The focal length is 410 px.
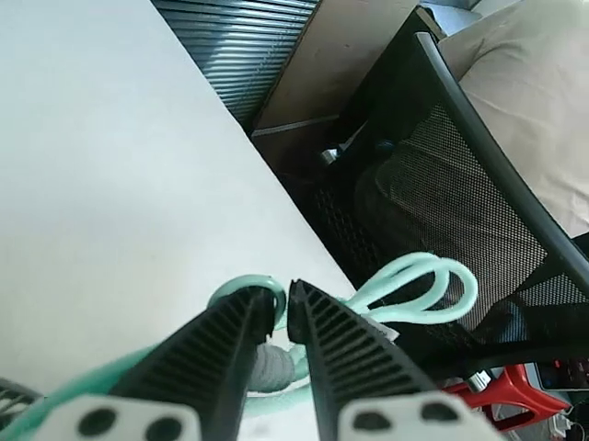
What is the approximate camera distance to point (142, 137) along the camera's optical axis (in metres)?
0.42

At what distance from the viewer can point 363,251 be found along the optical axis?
0.69 metres

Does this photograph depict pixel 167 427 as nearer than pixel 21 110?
Yes

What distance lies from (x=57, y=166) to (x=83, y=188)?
27 millimetres

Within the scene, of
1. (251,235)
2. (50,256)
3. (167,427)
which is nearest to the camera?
(167,427)

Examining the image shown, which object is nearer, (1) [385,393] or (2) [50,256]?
(1) [385,393]

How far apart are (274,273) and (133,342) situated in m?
0.15

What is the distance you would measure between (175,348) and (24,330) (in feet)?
0.82

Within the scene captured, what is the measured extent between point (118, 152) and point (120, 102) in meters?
0.06

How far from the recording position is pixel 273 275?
16.75 inches

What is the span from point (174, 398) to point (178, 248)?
12.18 inches

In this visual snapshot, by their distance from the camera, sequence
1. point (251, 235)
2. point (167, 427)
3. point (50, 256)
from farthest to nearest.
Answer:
point (251, 235), point (50, 256), point (167, 427)

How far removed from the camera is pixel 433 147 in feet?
1.87

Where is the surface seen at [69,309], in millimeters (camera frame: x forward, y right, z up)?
(306, -171, -65)

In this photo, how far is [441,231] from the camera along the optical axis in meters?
0.60

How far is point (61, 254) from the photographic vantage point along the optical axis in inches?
12.64

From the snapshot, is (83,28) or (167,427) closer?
(167,427)

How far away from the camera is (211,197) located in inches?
16.89

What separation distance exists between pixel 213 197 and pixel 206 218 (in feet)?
0.09

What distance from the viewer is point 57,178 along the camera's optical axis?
348mm

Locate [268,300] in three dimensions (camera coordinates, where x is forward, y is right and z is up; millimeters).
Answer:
(127, -11, -25)

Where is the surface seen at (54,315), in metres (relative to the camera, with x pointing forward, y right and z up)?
(0.299, -0.178, -0.068)

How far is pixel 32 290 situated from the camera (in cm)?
29.8
